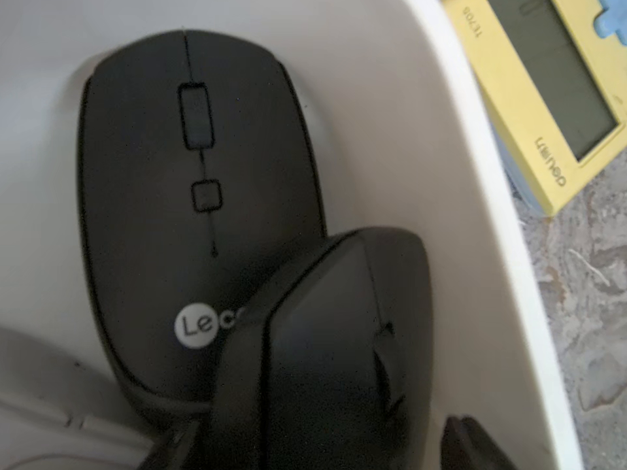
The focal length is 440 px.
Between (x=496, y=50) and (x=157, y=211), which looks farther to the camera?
(x=496, y=50)

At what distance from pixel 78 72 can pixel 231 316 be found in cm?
7.1

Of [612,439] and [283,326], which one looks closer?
[283,326]

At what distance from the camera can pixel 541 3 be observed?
134mm

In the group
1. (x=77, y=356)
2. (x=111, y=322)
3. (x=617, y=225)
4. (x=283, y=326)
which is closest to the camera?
(x=283, y=326)

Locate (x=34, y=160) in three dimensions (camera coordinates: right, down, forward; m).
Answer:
(-0.073, -0.019, 0.116)

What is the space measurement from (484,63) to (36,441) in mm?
145

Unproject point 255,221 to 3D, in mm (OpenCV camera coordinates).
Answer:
(-14, -3, 105)

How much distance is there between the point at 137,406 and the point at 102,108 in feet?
0.207

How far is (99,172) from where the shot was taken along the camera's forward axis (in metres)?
0.099

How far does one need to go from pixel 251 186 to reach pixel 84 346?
0.207ft

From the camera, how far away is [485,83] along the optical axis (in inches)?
5.16

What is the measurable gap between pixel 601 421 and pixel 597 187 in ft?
0.270

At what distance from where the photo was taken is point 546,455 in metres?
0.086

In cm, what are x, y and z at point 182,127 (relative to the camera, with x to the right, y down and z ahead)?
(-3.0, -2.4, 10.1)

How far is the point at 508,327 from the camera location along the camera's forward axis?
0.083m

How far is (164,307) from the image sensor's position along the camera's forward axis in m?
0.100

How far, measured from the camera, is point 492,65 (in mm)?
131

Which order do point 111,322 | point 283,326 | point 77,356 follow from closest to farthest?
point 283,326 < point 111,322 < point 77,356

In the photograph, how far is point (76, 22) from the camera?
0.306 feet

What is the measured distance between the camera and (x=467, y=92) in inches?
2.92

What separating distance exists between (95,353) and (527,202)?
5.57 inches

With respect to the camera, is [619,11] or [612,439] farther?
[612,439]
